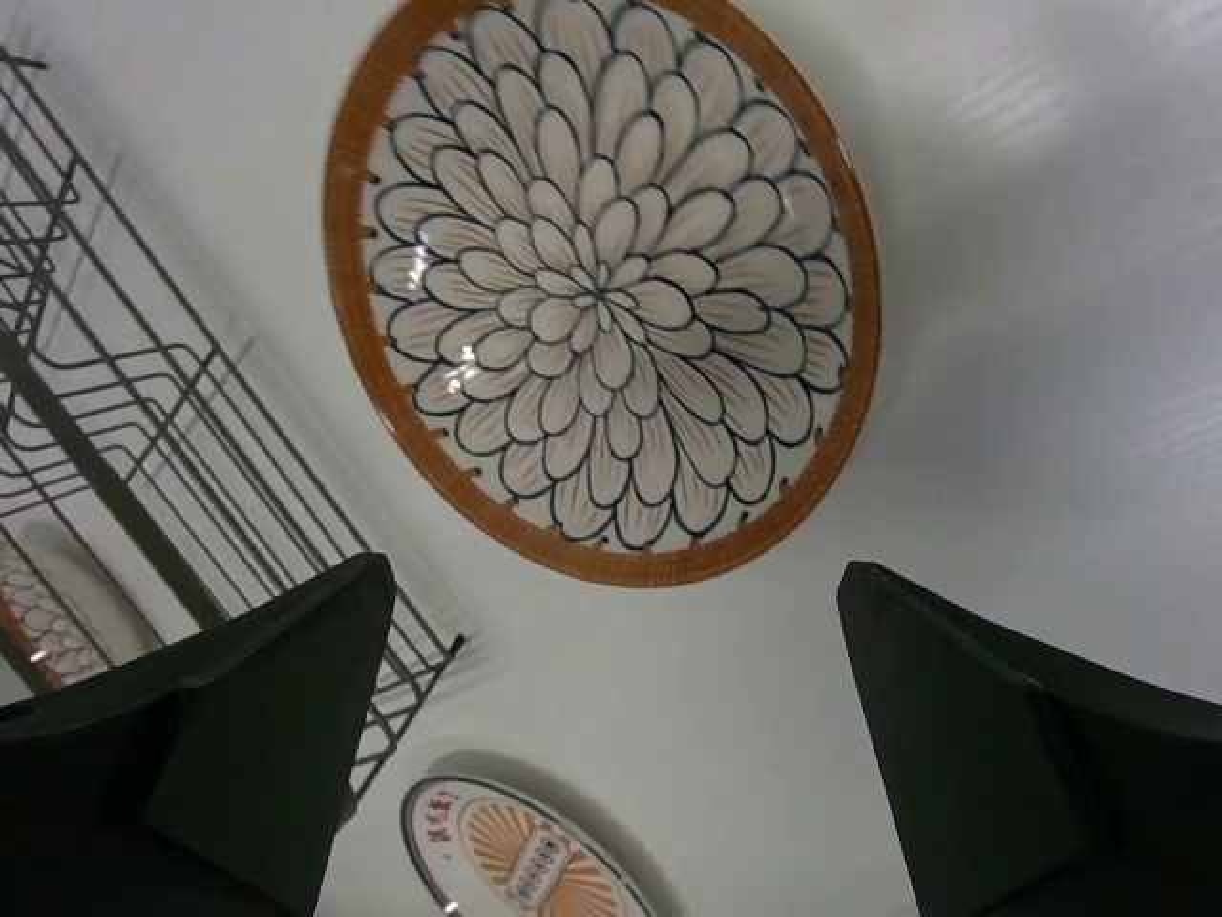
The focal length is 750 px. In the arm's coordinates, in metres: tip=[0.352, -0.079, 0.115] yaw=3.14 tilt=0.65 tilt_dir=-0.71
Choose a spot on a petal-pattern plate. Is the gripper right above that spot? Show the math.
Petal-pattern plate: at (600, 243)
Spot straight below the gripper: (792, 398)
Error right in the image ≈ -0.074 m
Error up in the image ≈ 0.041 m
Image right, in the arm's axes = (cos(yaw), sin(yaw)) = (cos(3.14), sin(3.14)) = (-1.000, 0.002)
Image up, in the arm's axes = (-sin(yaw), cos(yaw)) = (-0.002, -1.000)
Move = error right × image right + error up × image up = -0.074 × (-1.000, 0.002) + 0.041 × (-0.002, -1.000) = (0.074, -0.041) m
Goal = tip + move = (0.352, -0.079) + (0.074, -0.041) = (0.426, -0.120) m
Length of the move = √(0.074² + (-0.041)²) = 0.085 m
Lined up (within 0.02 m)? 0.085 ≥ 0.02, so no
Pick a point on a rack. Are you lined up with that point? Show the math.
Rack: at (146, 453)
Spot straight below the gripper: (792, 398)
Error right in the image ≈ -0.410 m
Error up in the image ≈ -0.112 m
Image right, in the arm's axes = (cos(yaw), sin(yaw)) = (cos(3.14), sin(3.14)) = (-1.000, 0.002)
Image up, in the arm's axes = (-sin(yaw), cos(yaw)) = (-0.002, -1.000)
Move = error right × image right + error up × image up = -0.410 × (-1.000, 0.002) + (-0.112) × (-0.002, -1.000) = (0.410, 0.111) m
Goal = tip + move = (0.352, -0.079) + (0.410, 0.111) = (0.762, 0.032) m
Length of the move = √(0.410² + 0.111²) = 0.425 m
Lined up (within 0.02 m)? 0.425 ≥ 0.02, so no
